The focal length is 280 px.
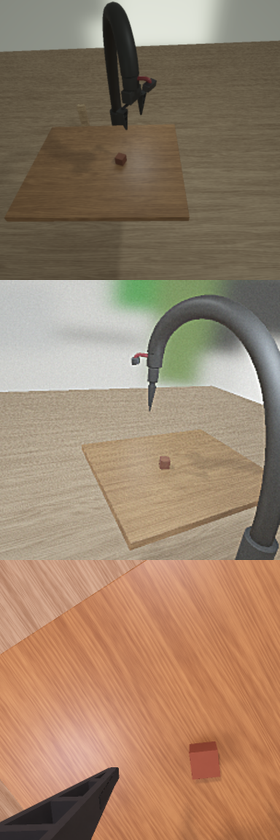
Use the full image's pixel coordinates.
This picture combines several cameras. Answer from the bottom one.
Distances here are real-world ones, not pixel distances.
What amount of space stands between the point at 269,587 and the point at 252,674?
121 mm

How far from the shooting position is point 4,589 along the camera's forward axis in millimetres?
1393

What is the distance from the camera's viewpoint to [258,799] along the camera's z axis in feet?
1.364

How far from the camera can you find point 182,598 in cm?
39.2

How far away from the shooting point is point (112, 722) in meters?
0.439

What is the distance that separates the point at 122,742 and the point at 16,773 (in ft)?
0.574

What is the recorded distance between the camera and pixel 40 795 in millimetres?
480

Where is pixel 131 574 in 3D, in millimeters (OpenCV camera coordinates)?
(-8, -172, 400)

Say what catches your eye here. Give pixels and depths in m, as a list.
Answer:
- block [203,760]: 0.381 m

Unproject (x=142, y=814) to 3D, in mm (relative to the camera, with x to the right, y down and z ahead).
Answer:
(6, 184, 455)

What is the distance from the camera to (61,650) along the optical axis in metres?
0.435

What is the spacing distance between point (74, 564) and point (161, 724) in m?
1.131

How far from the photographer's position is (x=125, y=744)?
441mm

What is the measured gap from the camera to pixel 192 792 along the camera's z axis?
434 mm
